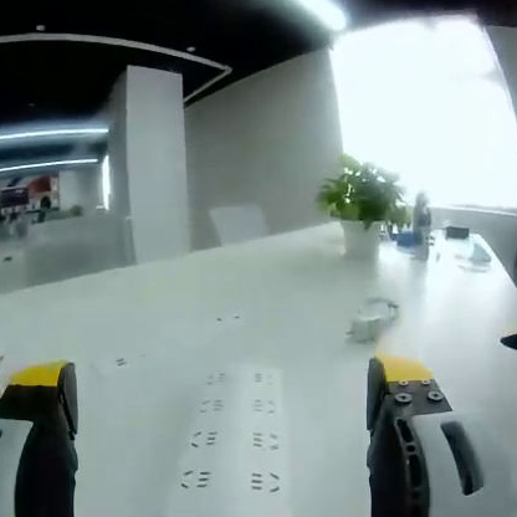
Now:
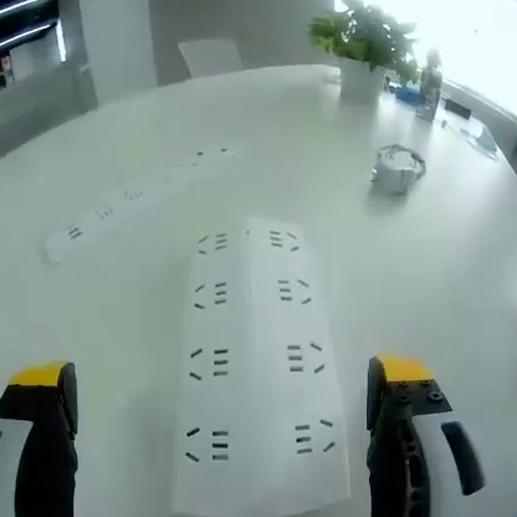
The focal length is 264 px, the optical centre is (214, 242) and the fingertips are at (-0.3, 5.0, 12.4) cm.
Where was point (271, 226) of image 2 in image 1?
[257, 370]
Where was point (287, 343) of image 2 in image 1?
[253, 431]
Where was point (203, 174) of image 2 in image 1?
[218, 333]
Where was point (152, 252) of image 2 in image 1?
[174, 382]
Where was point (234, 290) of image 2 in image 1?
[225, 403]
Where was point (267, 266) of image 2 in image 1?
[249, 392]
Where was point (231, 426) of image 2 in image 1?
[212, 469]
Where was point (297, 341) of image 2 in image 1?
[260, 431]
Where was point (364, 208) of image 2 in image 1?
[339, 356]
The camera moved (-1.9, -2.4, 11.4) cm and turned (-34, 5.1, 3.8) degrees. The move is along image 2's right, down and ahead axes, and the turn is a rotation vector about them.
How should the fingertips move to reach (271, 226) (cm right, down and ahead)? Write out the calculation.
Same point in image 1: (257, 370)
Lens distortion: too large to triangulate
Depth by eye ≈ 20.8 cm
Right of the camera = (x - centre x) × depth / focal length = (271 - 214) × 20.8 / 264 = 4.5 cm
Down from the camera = (y - centre y) × depth / focal length = (226 - 242) × 20.8 / 264 = -1.3 cm
Offset = (right, down, depth) - fingertips = (4.5, -1.3, 20.8) - (-0.3, 5.0, 12.4) = (4.8, -6.3, 8.4) cm
If I closed now, would that point be between the fingertips? no
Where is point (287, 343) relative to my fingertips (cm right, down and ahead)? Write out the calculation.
Same point in image 1: (253, 431)
Lens distortion: too large to triangulate
Depth by eye ≈ 13.4 cm
Right of the camera ≈ 4.0 cm
Down from the camera ≈ 5.6 cm
Offset = (right, down, depth) - fingertips = (4.0, 5.6, 13.4) - (-0.3, 5.0, 12.4) = (4.3, 0.6, 1.0) cm
If I closed now, would that point be between the fingertips? maybe
